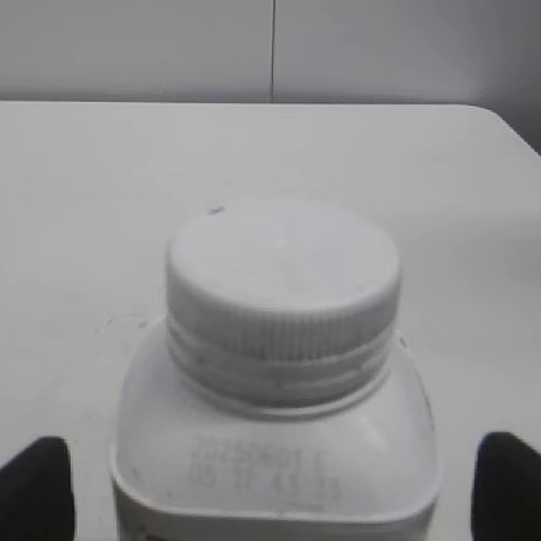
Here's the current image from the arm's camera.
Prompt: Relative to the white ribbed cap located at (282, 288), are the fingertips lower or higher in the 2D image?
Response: lower

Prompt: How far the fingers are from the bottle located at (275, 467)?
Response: 2.2 centimetres

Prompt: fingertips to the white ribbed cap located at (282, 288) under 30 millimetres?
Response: no

